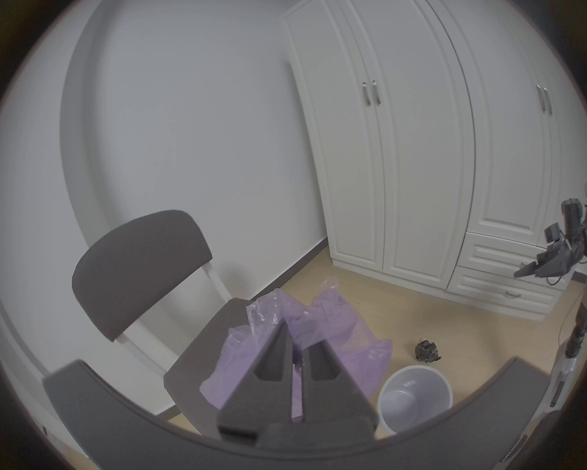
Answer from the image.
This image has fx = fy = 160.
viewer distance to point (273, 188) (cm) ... 95.7
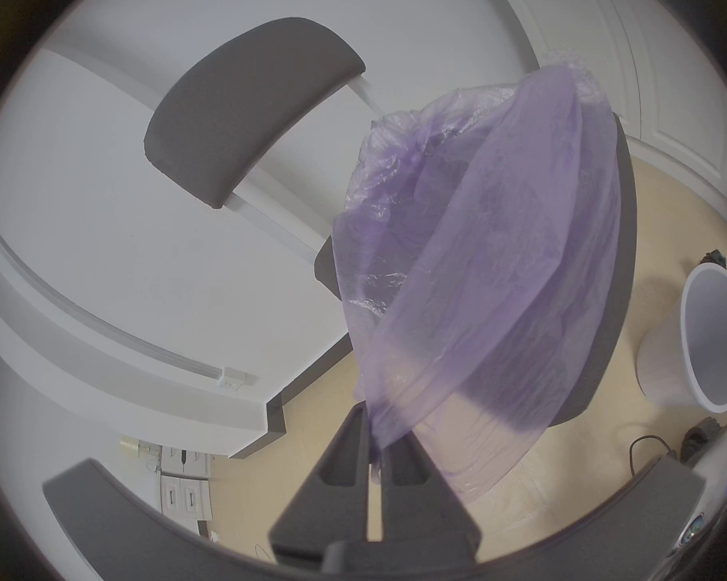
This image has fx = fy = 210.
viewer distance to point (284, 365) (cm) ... 74.8
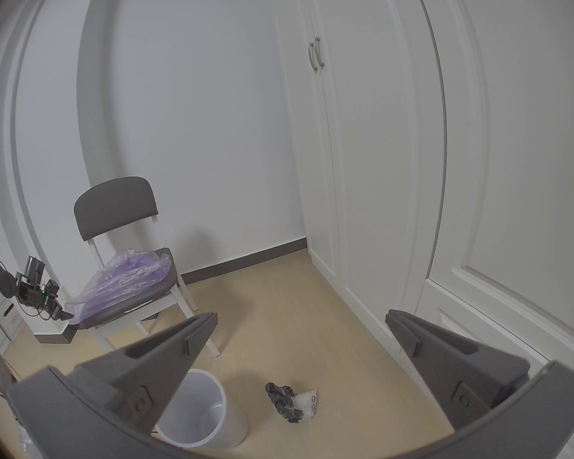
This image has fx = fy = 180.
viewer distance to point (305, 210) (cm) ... 102.2
